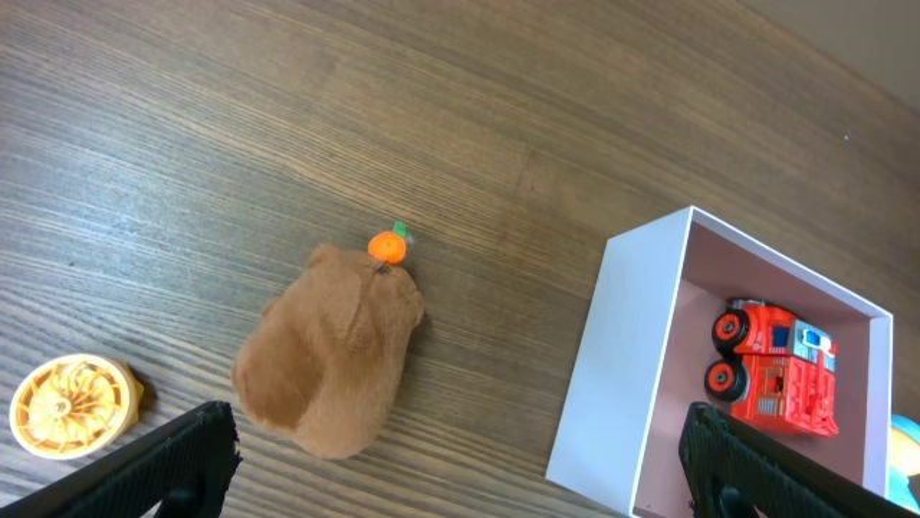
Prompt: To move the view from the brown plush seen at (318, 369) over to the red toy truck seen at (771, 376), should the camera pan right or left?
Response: right

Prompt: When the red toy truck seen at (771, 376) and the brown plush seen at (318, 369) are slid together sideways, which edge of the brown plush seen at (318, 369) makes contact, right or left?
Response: right

